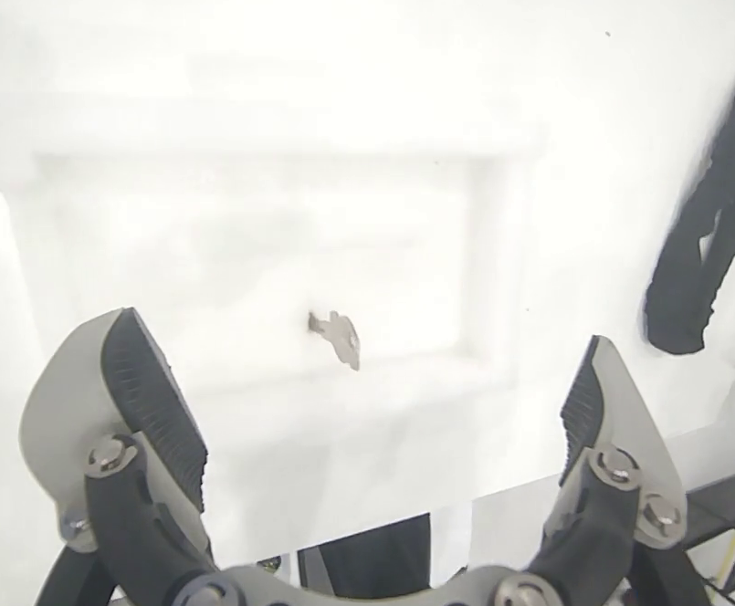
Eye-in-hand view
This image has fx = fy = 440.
[request] Let me know whether the surface at <628, 39> is farther from the camera than 5.1 inches. Reply YES or NO.
[reply] YES
[request] For this image, is the surface at <610, 501> less than 6.3 inches away from the camera? Reply YES or NO.
[reply] YES
[request] Is distance camera to the surface at <272, 57> smaller than 5 inches? Reply YES or NO.
[reply] NO
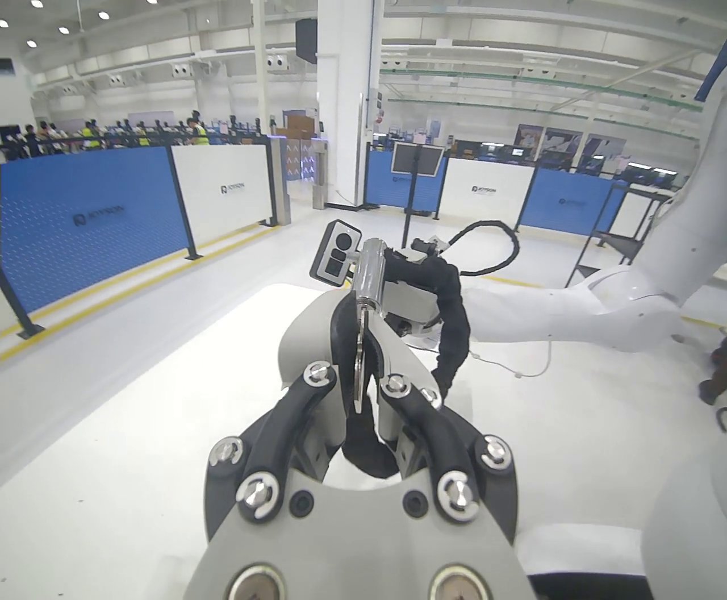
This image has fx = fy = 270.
[request] Let me know whether the flat metal key located at <359, 363> is farther from the camera than 2 inches. Reply YES or NO.
[reply] YES
[request] For this image, is the surface at <333, 121> less than 90 inches away from the camera? Reply YES or NO.
[reply] NO
[request] Is distance camera to the surface at <589, 207> smaller than 200 inches? Reply YES or NO.
[reply] YES
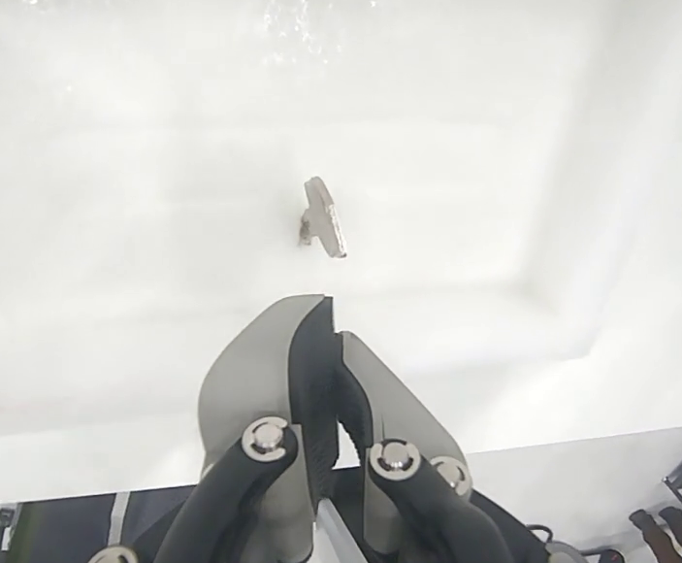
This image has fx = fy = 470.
[request] Let me know whether the shallow white foam tray located at <652, 141> is farther from the camera than 9 inches. Reply YES or NO.
[reply] NO
[request] For this image, is the key located at <324, 219> less than 16 inches away from the camera? Reply YES or NO.
[reply] YES
[request] Is distance camera to the surface at <527, 234> smaller than 10 inches? Reply YES or NO.
[reply] YES
